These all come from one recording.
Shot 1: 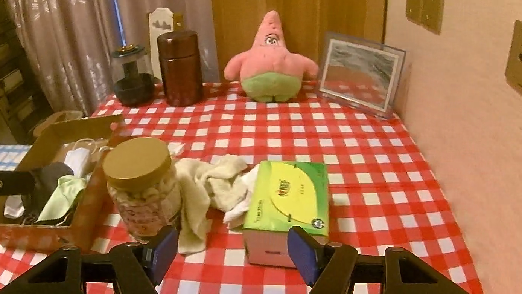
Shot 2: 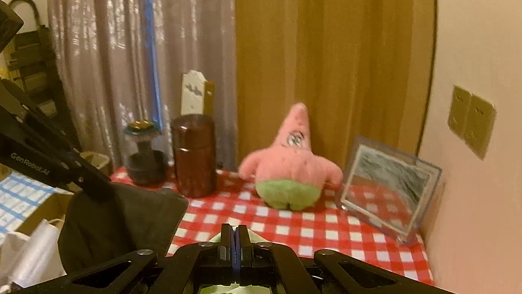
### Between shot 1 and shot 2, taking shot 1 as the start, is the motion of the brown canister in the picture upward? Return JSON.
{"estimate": "no"}

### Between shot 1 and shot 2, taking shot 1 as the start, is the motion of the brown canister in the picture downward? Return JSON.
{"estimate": "yes"}

